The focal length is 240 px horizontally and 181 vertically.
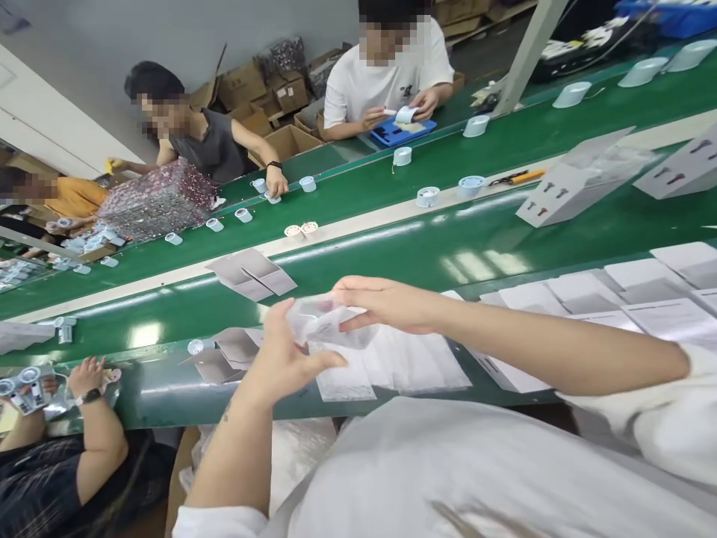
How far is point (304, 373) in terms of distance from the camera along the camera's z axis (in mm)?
242

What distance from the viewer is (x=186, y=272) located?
77.2 centimetres

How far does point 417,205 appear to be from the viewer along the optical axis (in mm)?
831

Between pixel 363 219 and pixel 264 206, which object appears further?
pixel 264 206

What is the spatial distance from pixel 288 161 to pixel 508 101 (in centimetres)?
73.5

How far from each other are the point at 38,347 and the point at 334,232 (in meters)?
1.610

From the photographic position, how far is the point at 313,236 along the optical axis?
791 mm

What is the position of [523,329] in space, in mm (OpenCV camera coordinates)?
(124, 65, 253)

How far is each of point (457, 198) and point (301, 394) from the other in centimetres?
81.3

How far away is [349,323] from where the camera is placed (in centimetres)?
31.2

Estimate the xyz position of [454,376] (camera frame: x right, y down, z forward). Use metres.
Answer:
(0.167, 0.272, 0.544)

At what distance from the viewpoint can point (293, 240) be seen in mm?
781

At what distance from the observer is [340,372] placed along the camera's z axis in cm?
56.6

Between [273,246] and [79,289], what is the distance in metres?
1.556

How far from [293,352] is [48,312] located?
1.489 meters

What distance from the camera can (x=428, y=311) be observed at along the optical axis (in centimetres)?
25.2

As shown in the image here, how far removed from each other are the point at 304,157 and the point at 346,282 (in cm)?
107.5

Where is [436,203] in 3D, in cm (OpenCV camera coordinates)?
(20.3, -25.2, 81.1)

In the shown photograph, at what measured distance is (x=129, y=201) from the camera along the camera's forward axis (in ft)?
2.391
